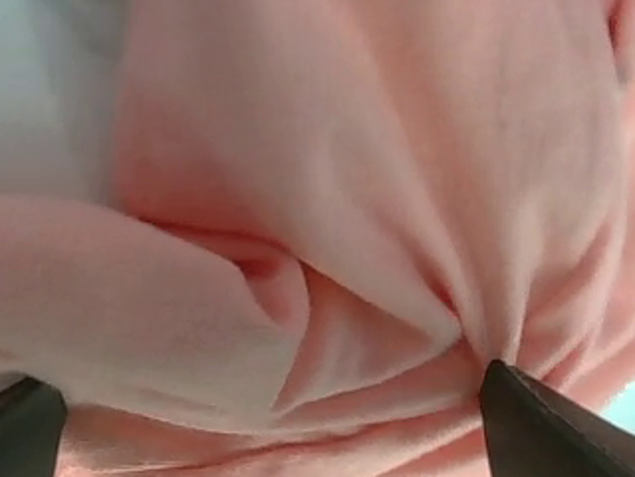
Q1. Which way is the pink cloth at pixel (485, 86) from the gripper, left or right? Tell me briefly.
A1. Right, judging by the image.

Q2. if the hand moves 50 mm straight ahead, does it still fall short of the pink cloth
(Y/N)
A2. N

